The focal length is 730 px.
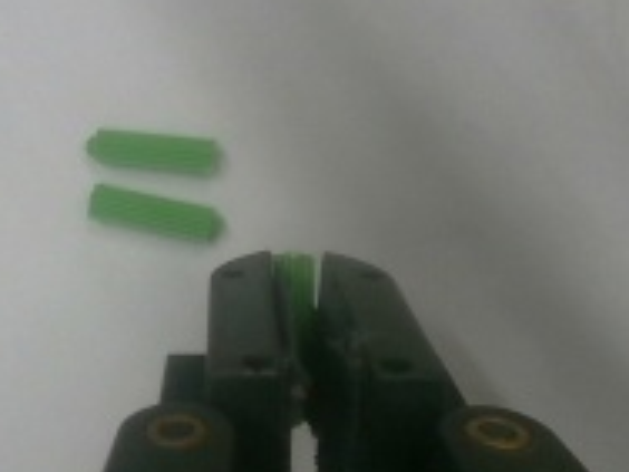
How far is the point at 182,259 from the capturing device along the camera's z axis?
140 mm

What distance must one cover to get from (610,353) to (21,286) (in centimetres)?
11.4

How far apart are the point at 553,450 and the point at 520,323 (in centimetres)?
7.6

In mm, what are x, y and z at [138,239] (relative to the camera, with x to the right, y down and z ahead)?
(-35, 1, 140)

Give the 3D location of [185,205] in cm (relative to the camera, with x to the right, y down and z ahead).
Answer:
(-2.6, -0.6, 14.2)

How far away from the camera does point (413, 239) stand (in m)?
0.147

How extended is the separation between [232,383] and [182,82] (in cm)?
8.8

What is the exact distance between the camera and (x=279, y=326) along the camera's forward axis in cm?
9.1

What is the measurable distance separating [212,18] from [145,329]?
2.64 inches

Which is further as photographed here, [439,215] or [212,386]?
[439,215]

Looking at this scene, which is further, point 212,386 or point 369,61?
point 369,61

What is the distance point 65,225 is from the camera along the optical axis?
13.9 cm

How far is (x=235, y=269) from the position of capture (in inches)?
4.33

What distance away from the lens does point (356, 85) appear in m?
0.154

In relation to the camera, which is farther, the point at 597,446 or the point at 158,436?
the point at 597,446

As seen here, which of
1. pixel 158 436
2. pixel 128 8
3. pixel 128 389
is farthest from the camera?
pixel 128 8

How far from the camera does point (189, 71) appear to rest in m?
0.150

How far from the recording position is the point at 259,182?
0.146 meters

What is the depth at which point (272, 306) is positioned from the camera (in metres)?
0.094

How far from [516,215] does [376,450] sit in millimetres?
84

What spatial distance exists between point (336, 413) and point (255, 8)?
0.325ft

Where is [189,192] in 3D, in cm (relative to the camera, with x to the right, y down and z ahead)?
(-2.5, -0.9, 14.4)

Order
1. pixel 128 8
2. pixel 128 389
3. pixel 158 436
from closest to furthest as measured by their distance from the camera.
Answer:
pixel 158 436 → pixel 128 389 → pixel 128 8
